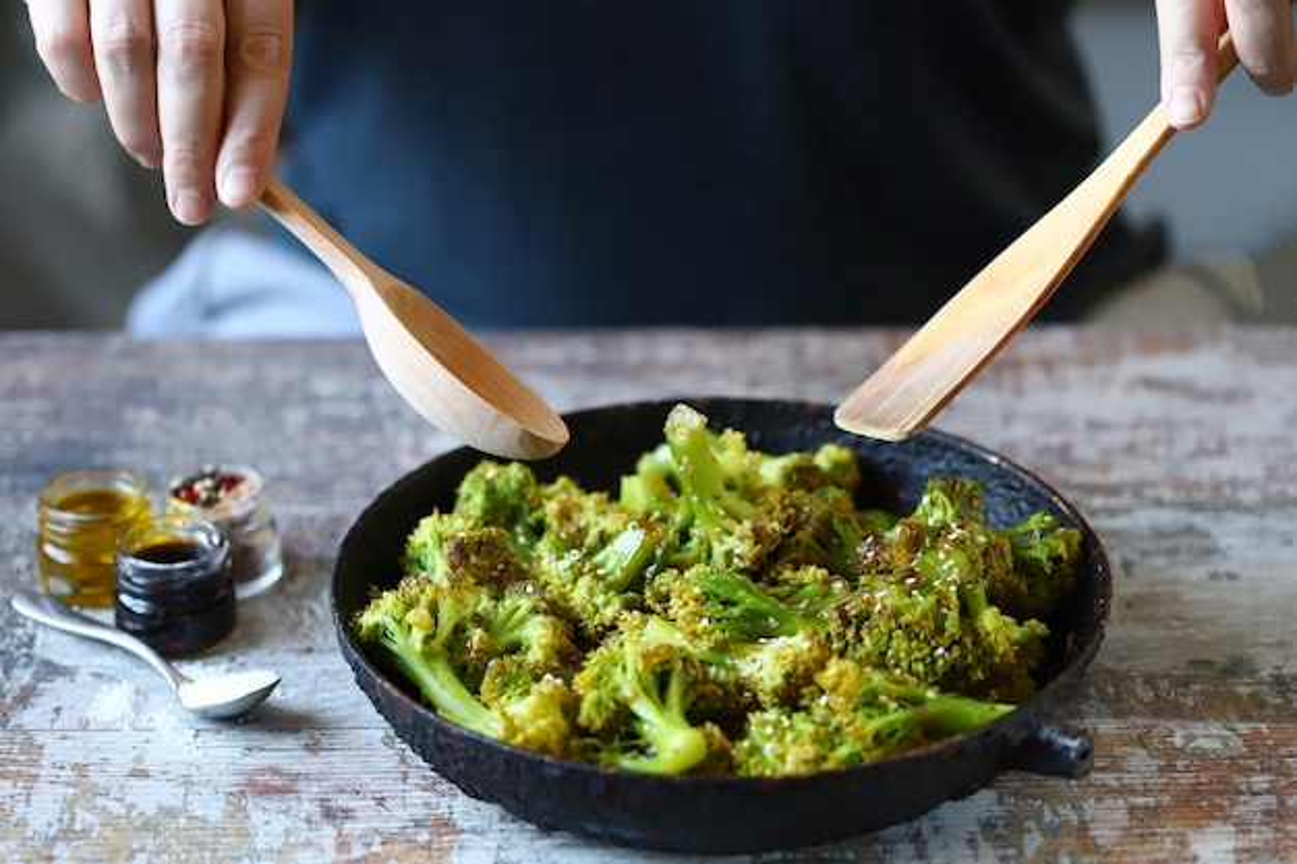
1. the small glass jar @ (175, 585) broader than 0.02 meters
Yep
2. how long is the jar of olive oil @ (85, 531) actually, not in the image
0.050 meters
3. Camera distance of the black cast iron pan @ (736, 796)?
0.635 meters
